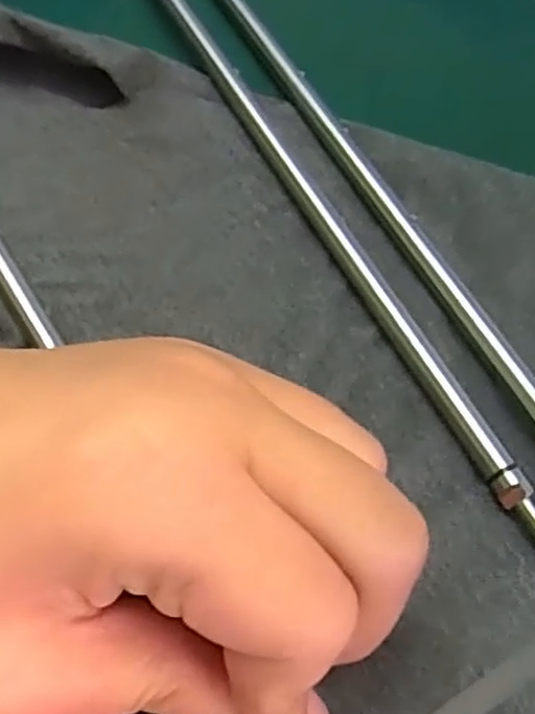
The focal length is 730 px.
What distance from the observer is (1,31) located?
0.742ft

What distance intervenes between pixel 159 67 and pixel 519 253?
0.122 meters

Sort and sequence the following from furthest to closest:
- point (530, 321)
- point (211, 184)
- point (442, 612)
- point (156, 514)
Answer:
point (211, 184) > point (530, 321) > point (442, 612) > point (156, 514)

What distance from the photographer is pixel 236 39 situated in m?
0.256

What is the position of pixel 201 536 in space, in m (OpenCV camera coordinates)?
(-0.010, 0.026, 0.104)

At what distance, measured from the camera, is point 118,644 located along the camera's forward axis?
0.127 metres

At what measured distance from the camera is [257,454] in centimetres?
11.4

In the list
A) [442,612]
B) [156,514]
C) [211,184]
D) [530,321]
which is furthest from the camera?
[211,184]

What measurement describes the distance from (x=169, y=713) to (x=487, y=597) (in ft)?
0.228

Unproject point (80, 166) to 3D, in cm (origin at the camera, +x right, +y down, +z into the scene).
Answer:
(-5.6, -5.7, 22.1)

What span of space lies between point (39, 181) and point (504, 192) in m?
0.135

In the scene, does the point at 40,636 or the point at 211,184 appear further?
the point at 211,184

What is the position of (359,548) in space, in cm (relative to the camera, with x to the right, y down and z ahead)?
(1.5, 3.1, 11.6)

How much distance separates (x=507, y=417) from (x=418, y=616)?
0.055 m

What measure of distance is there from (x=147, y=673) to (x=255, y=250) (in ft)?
0.390

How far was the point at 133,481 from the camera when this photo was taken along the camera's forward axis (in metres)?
0.103

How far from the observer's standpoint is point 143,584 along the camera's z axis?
10.7cm

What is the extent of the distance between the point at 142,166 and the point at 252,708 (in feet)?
0.511

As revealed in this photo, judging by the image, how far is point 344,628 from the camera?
0.372ft

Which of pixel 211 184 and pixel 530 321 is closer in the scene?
pixel 530 321

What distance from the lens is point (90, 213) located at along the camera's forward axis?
210 mm

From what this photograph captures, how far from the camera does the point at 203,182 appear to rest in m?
0.216

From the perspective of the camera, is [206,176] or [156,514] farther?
[206,176]
